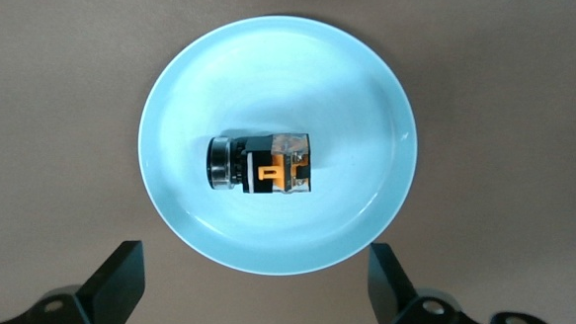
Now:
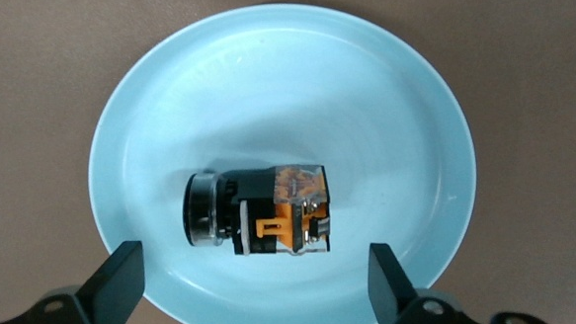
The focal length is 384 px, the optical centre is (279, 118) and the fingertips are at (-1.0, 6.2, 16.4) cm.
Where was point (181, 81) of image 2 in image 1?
[206, 70]
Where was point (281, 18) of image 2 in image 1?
[278, 26]
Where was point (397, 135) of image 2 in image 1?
[362, 113]
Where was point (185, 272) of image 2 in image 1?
[205, 215]
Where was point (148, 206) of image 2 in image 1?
[179, 163]
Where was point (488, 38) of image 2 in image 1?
[425, 42]
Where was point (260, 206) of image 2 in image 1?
[261, 156]
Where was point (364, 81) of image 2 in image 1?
[338, 72]
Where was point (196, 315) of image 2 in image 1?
[213, 249]
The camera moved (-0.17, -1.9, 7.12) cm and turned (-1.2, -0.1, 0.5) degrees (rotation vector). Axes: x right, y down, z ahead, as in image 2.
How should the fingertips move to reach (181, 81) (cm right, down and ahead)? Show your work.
Match in image 1: (206, 70)
Lens distortion: small
Corrected for the turn = (206, 70) rotated by (1.2, 0.1, -0.5) degrees = (206, 62)
Parallax in x = 206 - 181 = 25 px
Pixels from centre = 206 - 279 = -73 px
Depth = (focal length * move right - pixels from centre * move ahead) / parallax = (384 * (-0.17) - (-73) * 7.12) / 25 = (-65.28 - (-519.76)) / 25 = 454.48 / 25 = 18.2 cm
Right of the camera = (x - centre x) * depth / focal length = (181 - 279) * 18.2 / 384 = -4.6 cm
Down from the camera = (y - centre y) * depth / focal length = (81 - 118) * 18.2 / 384 = -1.8 cm
From the fingertips = (right, down, depth) - fingertips = (-4.6, -1.8, 18.2) - (-1.0, 6.2, 16.4) = (-3.6, -8.0, 1.8) cm
Between the fingers? no
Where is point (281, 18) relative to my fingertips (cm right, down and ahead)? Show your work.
Match in image 1: (278, 26)
Lens distortion: small
Corrected for the turn = (278, 26) rotated by (1.2, 0.1, -0.5) degrees = (278, 17)
Parallax in x = 278 - 281 = -3 px, too small to triangulate
Depth by eye ≈ 16.3 cm
Right of the camera = (x - centre x) * depth / focal length = (281 - 279) * 16.3 / 384 = 0.1 cm
Down from the camera = (y - centre y) * depth / focal length = (18 - 118) * 16.3 / 384 = -4.2 cm
From the fingertips = (right, down, depth) - fingertips = (0.1, -4.2, 16.3) - (-1.0, 6.2, 16.4) = (1.1, -10.4, -0.1) cm
Between the fingers? no
